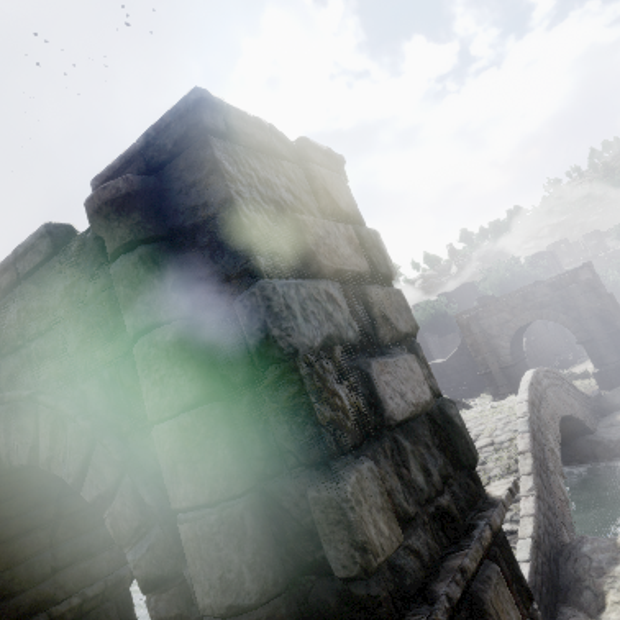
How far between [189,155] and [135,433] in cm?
230

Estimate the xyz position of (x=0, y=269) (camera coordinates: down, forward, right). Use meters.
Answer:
(-0.42, 5.09, -3.25)

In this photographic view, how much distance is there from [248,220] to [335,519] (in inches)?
79.6

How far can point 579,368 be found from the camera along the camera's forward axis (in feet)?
128

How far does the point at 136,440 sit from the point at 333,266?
217 cm

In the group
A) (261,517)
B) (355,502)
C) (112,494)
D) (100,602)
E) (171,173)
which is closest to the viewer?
(355,502)

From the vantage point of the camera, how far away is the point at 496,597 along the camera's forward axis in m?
4.41

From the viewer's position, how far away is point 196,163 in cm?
382

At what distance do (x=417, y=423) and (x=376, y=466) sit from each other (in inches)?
39.2

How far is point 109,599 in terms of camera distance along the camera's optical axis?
25.0 feet

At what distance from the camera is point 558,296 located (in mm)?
31211

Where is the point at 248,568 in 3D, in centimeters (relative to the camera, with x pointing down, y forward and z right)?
(162, 344, -41)

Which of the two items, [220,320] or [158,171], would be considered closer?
[220,320]

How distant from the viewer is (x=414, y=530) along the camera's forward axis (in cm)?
397

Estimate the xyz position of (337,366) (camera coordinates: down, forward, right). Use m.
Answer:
(0.41, 4.01, 0.17)

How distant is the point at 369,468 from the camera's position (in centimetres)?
369

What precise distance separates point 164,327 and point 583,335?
31.0 metres

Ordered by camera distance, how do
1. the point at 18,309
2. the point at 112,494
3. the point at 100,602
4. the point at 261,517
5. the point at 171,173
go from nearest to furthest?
the point at 261,517 → the point at 171,173 → the point at 112,494 → the point at 18,309 → the point at 100,602

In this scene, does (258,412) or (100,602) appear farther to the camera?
(100,602)

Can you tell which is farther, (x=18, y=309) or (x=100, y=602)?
(x=100, y=602)

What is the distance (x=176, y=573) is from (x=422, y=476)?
2.04 metres

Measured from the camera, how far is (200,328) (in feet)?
12.6

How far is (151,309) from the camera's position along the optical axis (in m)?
3.74
